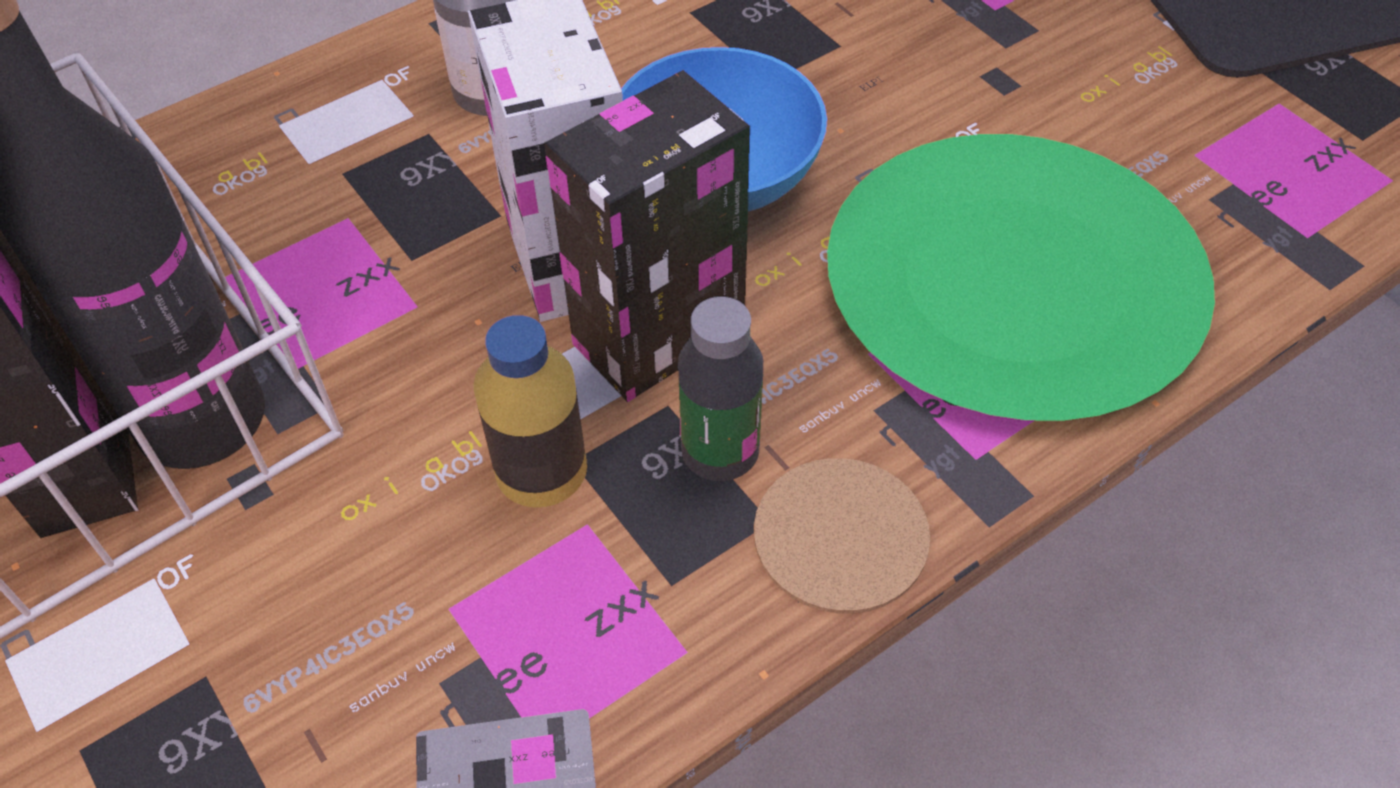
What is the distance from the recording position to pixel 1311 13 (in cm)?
96.4

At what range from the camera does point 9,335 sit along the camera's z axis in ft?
1.982

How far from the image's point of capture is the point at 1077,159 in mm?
870

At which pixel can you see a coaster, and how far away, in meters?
[841, 535], 0.713 meters

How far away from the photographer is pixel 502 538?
2.358 ft

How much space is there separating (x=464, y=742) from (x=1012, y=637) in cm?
108.5

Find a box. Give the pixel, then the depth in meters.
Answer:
(649, 225), 0.672 meters

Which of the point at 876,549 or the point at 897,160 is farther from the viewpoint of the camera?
the point at 897,160

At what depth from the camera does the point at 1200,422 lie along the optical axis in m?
0.788

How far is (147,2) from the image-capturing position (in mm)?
2359

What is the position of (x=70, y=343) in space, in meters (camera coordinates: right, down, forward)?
(-0.332, -0.027, 0.692)

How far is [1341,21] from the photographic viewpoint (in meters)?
0.958

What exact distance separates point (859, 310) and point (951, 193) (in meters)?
0.126

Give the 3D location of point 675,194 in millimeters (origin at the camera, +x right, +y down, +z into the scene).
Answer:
(-12, -102, 669)

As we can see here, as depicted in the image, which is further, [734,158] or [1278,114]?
[1278,114]

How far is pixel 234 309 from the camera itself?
818mm

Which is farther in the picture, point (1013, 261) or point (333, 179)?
point (333, 179)

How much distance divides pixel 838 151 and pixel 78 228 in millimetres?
491

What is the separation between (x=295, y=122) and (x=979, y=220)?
0.476 meters
